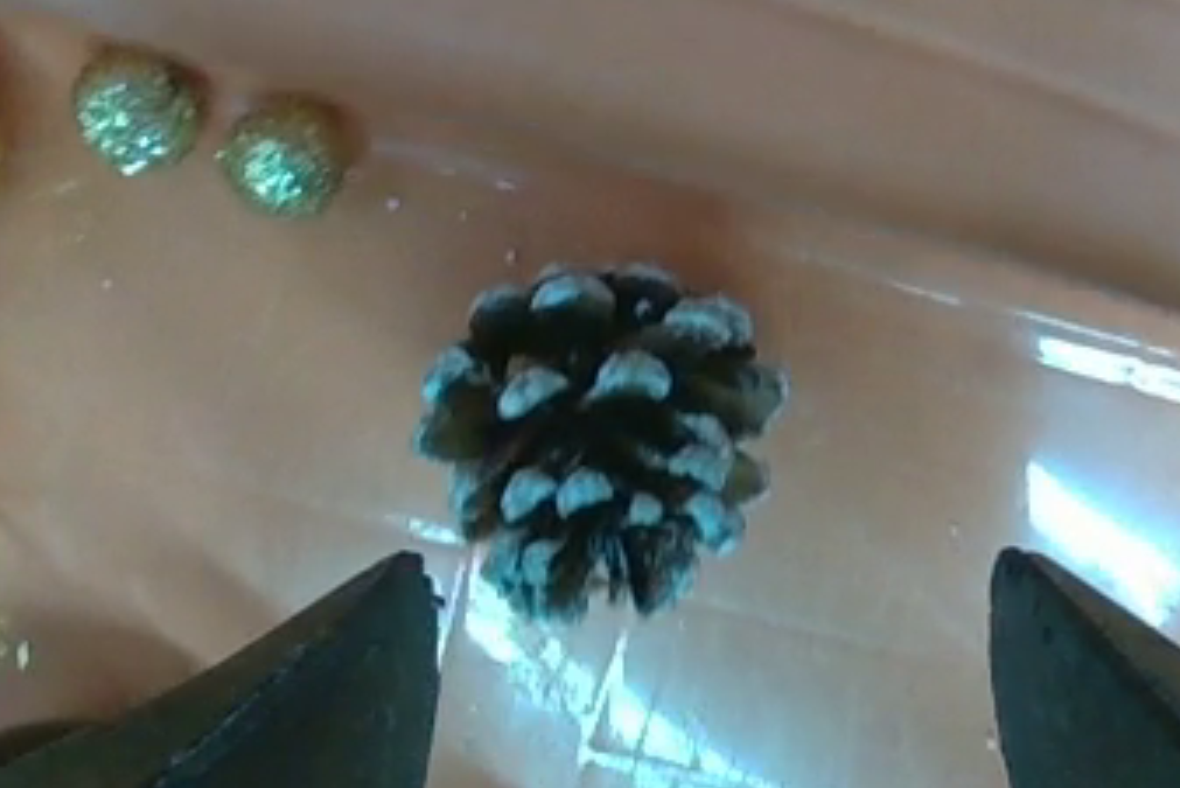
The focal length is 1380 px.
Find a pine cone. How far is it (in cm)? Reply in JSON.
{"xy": [593, 404], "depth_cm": 13.8}
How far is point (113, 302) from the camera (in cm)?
17.3
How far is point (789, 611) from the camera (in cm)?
18.5
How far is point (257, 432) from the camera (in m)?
0.179
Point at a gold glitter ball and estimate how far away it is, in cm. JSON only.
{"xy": [134, 103], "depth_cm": 15.3}
